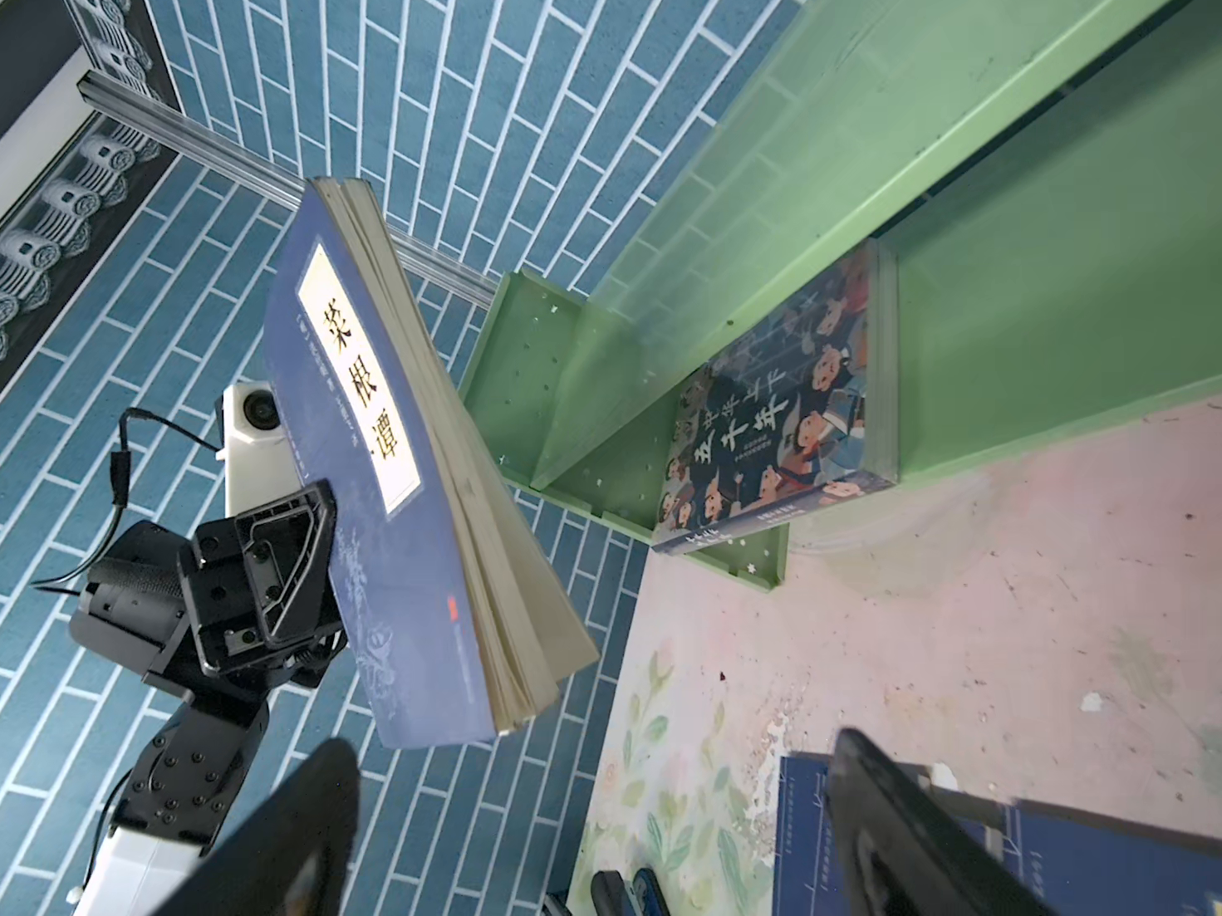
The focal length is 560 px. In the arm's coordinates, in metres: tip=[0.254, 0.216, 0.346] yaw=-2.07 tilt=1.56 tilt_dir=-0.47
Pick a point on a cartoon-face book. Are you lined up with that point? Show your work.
Cartoon-face book: pixel (782, 428)
Going straight down, the gripper lands: right of the image
Error right in the image ≈ -0.012 m
Error up in the image ≈ 0.292 m
Image right, in the arm's axes = (cos(yaw), sin(yaw)) = (cos(-2.07), sin(-2.07)) = (-0.479, -0.878)
Image up, in the arm's axes = (-sin(yaw), cos(yaw)) = (0.878, -0.479)
Move = error right × image right + error up × image up = -0.012 × (-0.479, -0.878) + 0.292 × (0.878, -0.479) = (0.262, -0.129) m
Goal = tip + move = (0.254, 0.216) + (0.262, -0.129) = (0.516, 0.087) m
Distance to move = √(0.262² + (-0.129)²) = 0.292 m
Lined up (within 0.02 m)? 0.292 ≥ 0.02, so no
